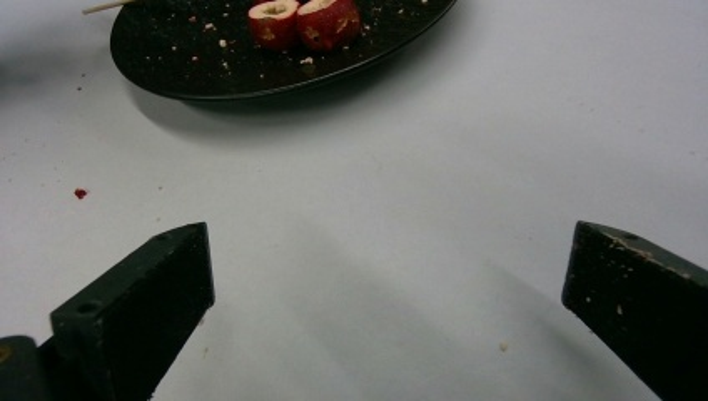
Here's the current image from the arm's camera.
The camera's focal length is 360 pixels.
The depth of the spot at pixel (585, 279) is 8.0 cm.
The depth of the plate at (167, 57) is 19.6 cm.
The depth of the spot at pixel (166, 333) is 6.9 cm.
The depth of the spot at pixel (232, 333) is 12.0 cm.
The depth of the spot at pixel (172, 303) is 7.2 cm.
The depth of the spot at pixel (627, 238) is 7.4 cm.
